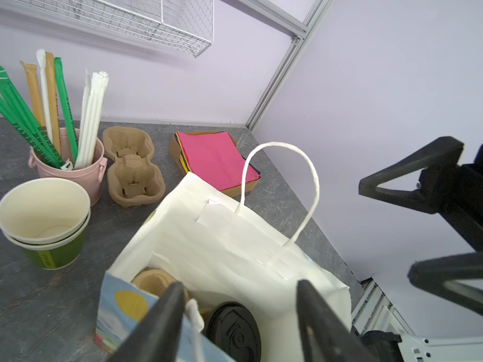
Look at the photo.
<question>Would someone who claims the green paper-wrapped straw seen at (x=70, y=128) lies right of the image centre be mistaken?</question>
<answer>yes</answer>
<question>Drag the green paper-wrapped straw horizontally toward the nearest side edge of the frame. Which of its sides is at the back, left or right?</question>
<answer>right</answer>
